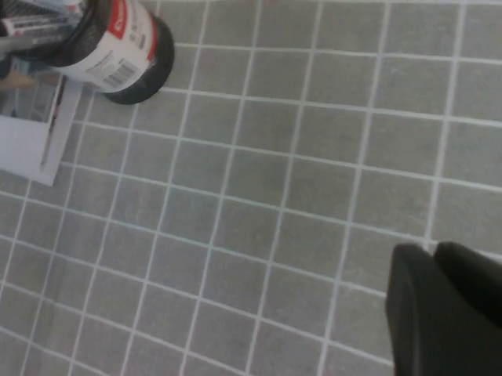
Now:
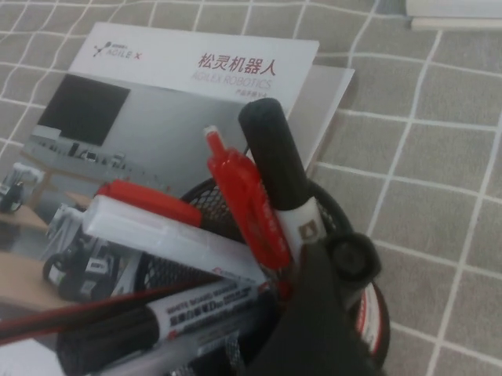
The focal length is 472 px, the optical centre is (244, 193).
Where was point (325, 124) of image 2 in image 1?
out of view
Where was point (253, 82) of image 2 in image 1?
out of view
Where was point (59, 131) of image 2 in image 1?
out of view
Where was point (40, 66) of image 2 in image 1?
out of view
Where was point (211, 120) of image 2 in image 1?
out of view
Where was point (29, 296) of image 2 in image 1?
out of view
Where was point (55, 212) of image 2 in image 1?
out of view
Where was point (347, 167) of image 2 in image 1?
out of view
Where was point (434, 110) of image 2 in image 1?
out of view
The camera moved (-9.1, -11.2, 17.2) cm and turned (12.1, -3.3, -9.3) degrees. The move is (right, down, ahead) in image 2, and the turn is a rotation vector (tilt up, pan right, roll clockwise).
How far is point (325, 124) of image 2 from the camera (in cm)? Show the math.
In image 1: out of view, so can't triangulate
Depth by eye ≈ 30.7 cm
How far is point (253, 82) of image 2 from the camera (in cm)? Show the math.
In image 1: out of view, so can't triangulate
Depth by eye ≈ 32.7 cm
